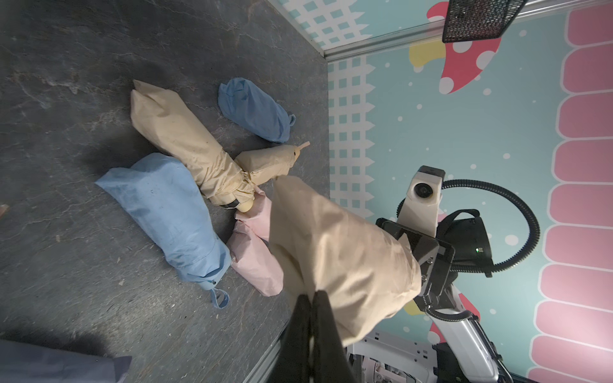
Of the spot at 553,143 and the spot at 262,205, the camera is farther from the spot at 553,143.
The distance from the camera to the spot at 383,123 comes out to 29 inches.
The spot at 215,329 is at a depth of 14 inches.
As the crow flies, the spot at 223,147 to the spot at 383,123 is 23 inches.
